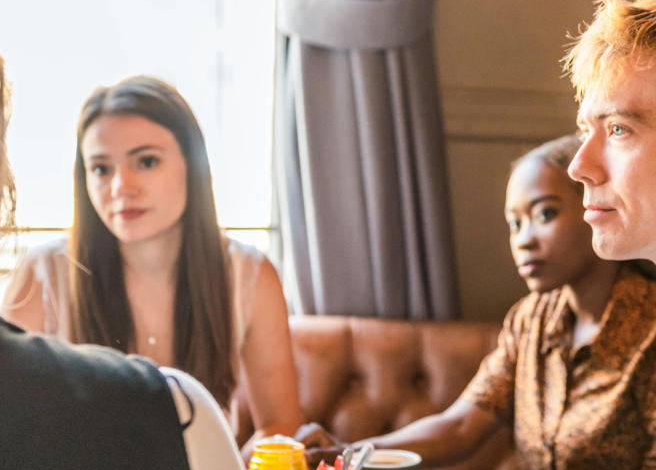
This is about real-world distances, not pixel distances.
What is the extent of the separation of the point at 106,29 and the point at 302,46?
1.75 ft

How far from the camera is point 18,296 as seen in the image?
206 cm

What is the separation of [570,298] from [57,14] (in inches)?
60.7

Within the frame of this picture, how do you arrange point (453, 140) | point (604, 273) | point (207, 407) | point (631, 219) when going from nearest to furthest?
point (207, 407) → point (631, 219) → point (604, 273) → point (453, 140)

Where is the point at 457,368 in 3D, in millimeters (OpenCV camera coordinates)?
(331, 341, 2385)

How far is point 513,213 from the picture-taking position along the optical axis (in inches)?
78.5

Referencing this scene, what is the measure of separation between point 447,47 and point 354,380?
1.10 meters

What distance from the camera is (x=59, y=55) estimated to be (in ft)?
8.36

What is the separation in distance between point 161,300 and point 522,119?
150 cm

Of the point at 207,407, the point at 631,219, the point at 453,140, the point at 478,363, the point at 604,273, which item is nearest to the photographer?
the point at 207,407

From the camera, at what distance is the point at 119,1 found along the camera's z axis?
2606 millimetres

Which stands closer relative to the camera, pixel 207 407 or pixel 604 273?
pixel 207 407

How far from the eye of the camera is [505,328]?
2117 mm

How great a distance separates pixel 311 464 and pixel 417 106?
4.56 ft

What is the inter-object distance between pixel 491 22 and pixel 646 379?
5.03ft

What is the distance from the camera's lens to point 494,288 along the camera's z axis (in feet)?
9.80

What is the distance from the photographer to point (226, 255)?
2.07 meters

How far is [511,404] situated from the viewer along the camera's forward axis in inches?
80.2

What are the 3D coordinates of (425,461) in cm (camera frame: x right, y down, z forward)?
(20, 46, 188)

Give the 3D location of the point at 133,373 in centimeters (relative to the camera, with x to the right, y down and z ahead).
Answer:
(-16, 11, 76)

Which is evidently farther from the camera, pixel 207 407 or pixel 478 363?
pixel 478 363

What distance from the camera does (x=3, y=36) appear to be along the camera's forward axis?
249cm

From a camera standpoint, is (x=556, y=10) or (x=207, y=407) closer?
(x=207, y=407)
